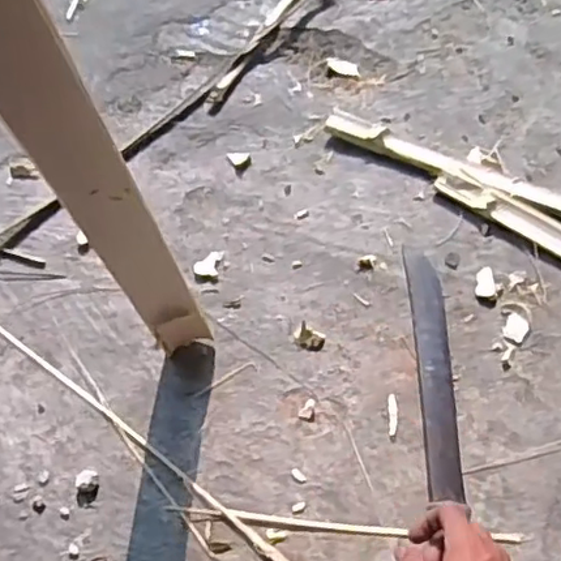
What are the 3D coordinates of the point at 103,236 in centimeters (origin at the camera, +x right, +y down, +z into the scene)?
(-12.8, -3.0, 55.8)

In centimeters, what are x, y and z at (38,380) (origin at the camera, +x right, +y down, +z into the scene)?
(-23.1, 9.8, 72.6)

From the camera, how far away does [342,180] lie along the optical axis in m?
0.87

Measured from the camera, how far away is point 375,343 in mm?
751

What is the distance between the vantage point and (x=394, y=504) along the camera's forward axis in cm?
65.3

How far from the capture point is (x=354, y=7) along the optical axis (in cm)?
106.1

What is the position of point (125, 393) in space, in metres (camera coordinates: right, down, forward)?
(-0.147, 0.110, 0.717)

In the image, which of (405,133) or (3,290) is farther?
(405,133)

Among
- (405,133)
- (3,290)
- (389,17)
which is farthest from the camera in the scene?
(389,17)

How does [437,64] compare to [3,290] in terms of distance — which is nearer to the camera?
[3,290]

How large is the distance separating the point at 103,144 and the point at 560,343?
0.51m

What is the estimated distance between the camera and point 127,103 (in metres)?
0.95

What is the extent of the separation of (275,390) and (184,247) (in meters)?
0.20

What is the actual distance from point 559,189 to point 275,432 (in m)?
0.46

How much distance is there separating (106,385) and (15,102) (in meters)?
0.36

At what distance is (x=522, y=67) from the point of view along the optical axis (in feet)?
3.27

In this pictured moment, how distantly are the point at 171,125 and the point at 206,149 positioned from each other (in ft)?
0.18

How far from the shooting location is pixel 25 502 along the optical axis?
2.147ft

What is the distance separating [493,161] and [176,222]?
1.250ft

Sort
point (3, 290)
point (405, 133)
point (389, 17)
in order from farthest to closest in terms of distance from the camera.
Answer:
point (389, 17) → point (405, 133) → point (3, 290)

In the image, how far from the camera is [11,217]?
0.83 m

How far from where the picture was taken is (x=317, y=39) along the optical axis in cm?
102.4

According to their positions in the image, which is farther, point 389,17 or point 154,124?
point 389,17
